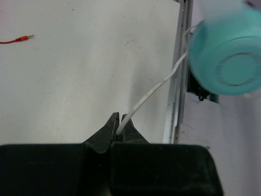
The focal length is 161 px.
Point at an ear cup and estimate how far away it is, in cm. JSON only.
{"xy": [226, 57], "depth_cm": 14.1}
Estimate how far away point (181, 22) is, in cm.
51.9
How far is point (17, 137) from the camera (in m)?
0.300
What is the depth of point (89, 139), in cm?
8.6
